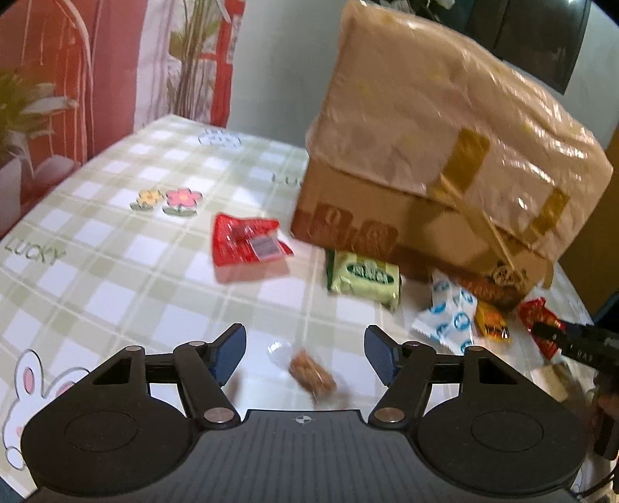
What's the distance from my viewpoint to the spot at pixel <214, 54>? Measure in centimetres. 54.5 centimetres
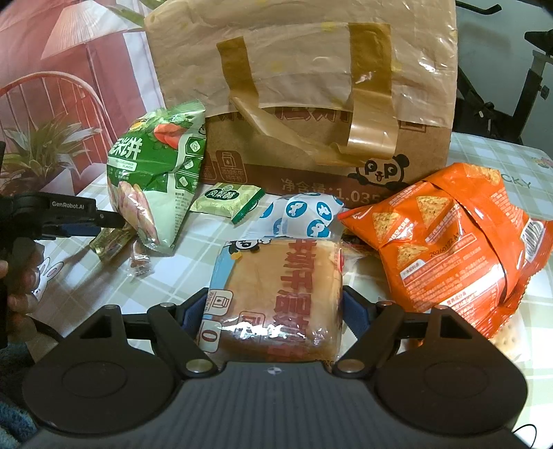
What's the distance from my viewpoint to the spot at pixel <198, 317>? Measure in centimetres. 11.2 centimetres
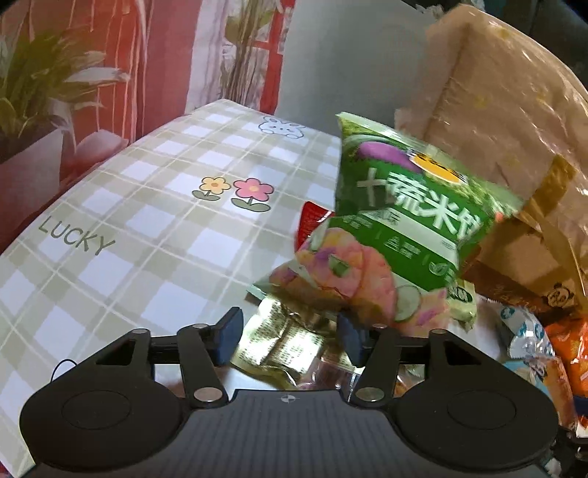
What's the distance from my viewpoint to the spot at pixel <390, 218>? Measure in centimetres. 13.0 centimetres
